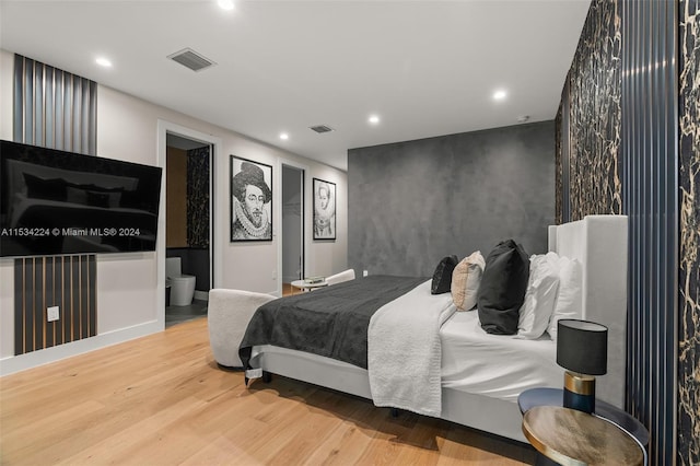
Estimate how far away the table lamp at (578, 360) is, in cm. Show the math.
Edges: (582, 319), (580, 411)
Real size: about 33.1 cm
Apparent size = sqrt((582 - 580)^2 + (411 - 319)^2) = 92 px
Focal length: about 320 px
Distance = focal length * real size / apparent size = 320 * 33.1 / 92 = 115.1 cm
